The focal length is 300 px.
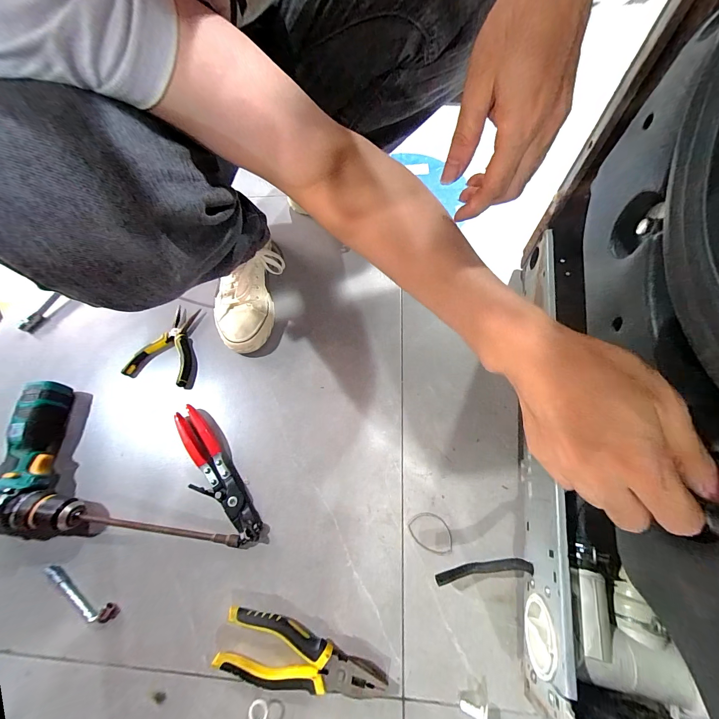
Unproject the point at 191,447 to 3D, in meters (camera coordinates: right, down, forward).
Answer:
(-0.234, 0.123, 0.419)

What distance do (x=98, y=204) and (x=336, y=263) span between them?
0.444 metres

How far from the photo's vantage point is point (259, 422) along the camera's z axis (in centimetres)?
45.2

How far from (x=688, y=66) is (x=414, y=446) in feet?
1.401

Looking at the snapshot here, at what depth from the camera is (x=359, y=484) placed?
1.343 ft

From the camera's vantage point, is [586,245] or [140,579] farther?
[140,579]

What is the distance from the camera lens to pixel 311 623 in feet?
1.112

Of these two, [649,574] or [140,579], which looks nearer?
[649,574]

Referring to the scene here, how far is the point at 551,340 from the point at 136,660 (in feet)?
1.698

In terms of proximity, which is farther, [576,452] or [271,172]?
[271,172]

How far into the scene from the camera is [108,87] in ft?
0.510

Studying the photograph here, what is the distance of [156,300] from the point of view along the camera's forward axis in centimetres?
21.1

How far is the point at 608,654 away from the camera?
255 millimetres

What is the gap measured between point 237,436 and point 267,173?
34.6 centimetres

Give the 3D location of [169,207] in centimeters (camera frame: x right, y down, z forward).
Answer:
(-10.9, -8.7, 17.3)

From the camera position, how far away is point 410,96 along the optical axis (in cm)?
33.9

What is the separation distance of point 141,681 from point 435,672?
312mm

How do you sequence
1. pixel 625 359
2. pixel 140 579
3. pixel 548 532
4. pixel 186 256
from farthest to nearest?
pixel 140 579, pixel 548 532, pixel 186 256, pixel 625 359

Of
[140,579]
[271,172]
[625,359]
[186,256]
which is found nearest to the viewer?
[625,359]

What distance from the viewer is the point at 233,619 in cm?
33.5

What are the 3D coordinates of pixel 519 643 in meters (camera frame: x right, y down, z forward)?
(0.172, 0.306, 0.325)

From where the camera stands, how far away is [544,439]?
0.209 m

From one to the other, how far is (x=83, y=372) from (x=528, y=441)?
23.44 inches
